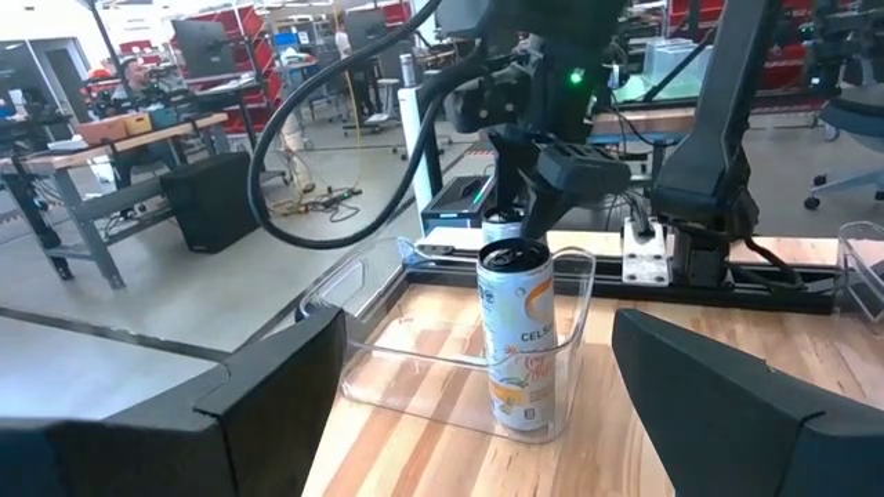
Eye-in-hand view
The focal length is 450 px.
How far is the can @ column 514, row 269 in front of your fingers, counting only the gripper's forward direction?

approx. 20.4 cm

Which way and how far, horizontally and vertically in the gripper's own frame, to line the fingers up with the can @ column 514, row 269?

right by 3.9 cm, down by 6.7 cm

